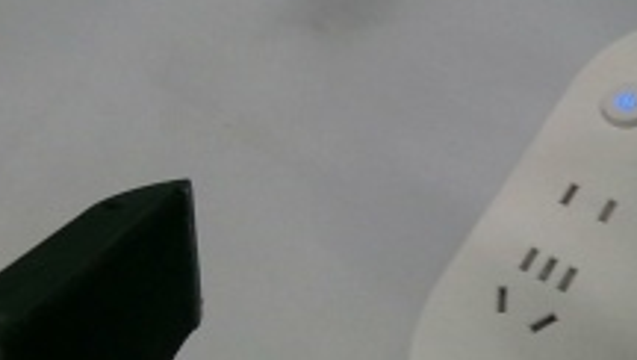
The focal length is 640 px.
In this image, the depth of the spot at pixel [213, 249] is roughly 27.4 cm.
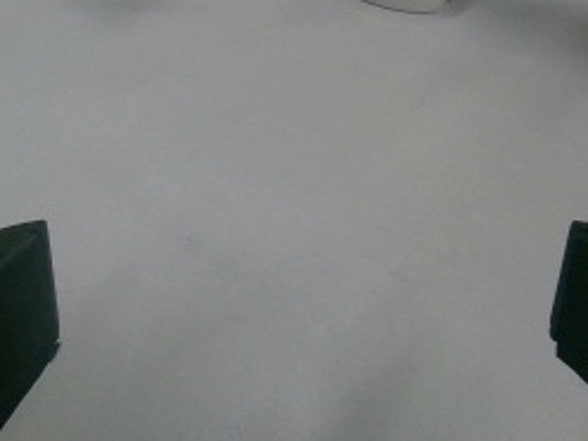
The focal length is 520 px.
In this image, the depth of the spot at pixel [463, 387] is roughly 17.4 cm.
